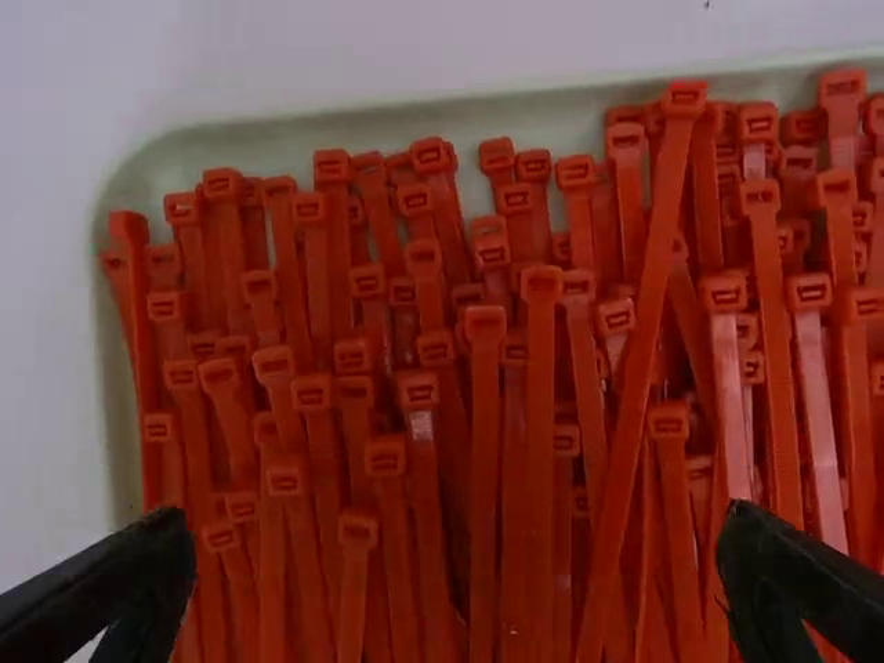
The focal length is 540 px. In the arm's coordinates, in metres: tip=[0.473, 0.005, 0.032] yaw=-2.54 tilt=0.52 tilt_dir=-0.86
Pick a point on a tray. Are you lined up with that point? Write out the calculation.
Tray: at (154, 154)
Where the gripper would land: (466, 485)
Error right in the picture ≈ -0.083 m
Error up in the picture ≈ 0.087 m
Picture right, in the arm's axes = (cos(yaw), sin(yaw)) = (cos(-2.54), sin(-2.54)) = (-0.824, -0.566)
Picture up, in the arm's axes = (-sin(yaw), cos(yaw)) = (0.566, -0.824)
Move = error right · picture right + error up · picture up = -0.083 · (-0.824, -0.566) + 0.087 · (0.566, -0.824) = (0.118, -0.025) m
Goal = tip + move = (0.473, 0.005) + (0.118, -0.025) = (0.591, -0.020) m
Distance to move = √(0.118² + (-0.025)²) = 0.121 m
Lined up (within 0.02 m)? 0.121 ≥ 0.02, so no
